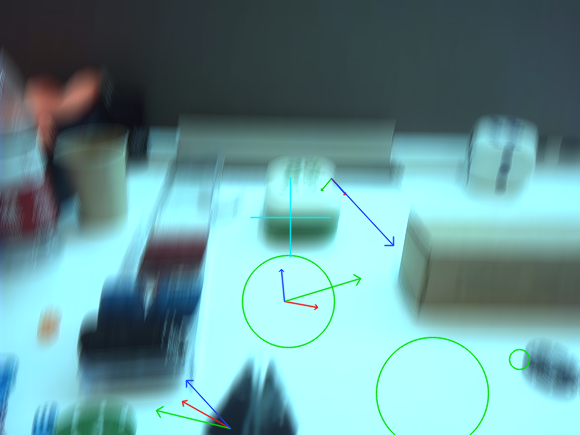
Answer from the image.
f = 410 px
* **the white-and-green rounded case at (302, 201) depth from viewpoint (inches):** 17.6
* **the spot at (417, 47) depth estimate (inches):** 26.6
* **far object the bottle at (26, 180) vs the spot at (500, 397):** bottle at (26, 180)
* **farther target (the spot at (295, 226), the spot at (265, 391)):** spot at (295, 226)
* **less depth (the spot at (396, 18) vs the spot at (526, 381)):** spot at (526, 381)
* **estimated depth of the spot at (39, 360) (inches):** 12.1
